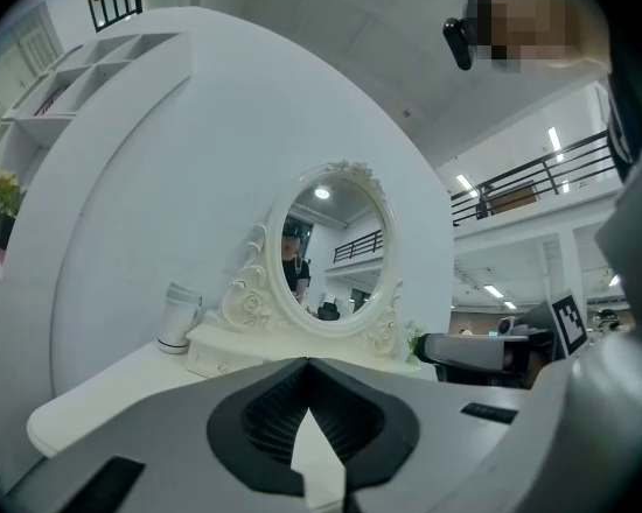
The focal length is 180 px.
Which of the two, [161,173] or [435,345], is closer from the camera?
[435,345]

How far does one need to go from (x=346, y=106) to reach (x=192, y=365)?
1386mm

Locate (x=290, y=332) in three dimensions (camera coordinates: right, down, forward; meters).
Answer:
(-0.094, 0.236, 0.507)

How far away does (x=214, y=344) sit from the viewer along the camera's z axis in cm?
30.2

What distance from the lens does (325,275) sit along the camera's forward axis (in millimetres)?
638

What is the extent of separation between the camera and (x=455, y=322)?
582.7 centimetres

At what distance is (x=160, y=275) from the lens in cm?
41.8

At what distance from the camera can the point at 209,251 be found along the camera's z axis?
1.634 ft

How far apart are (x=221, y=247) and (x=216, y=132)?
49.6cm

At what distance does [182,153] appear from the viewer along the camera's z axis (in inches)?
19.74

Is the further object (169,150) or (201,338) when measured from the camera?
(169,150)

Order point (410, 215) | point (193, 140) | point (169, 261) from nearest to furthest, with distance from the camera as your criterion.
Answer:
point (169, 261), point (193, 140), point (410, 215)

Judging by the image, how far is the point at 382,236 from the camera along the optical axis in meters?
0.80

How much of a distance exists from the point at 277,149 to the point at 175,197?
0.43 m

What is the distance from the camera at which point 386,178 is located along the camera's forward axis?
35.04 inches

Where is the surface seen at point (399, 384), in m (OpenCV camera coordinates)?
(0.033, 0.052, 0.060)

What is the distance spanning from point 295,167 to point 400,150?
801 millimetres

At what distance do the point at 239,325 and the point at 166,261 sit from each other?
310 mm

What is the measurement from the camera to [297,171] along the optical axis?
2.202ft

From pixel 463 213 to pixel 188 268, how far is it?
186.04 inches

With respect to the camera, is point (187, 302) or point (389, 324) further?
point (389, 324)

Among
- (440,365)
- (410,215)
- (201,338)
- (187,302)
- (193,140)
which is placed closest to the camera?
(440,365)

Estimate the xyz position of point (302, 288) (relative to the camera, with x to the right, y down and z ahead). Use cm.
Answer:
(-6.1, 10.9, 58.4)
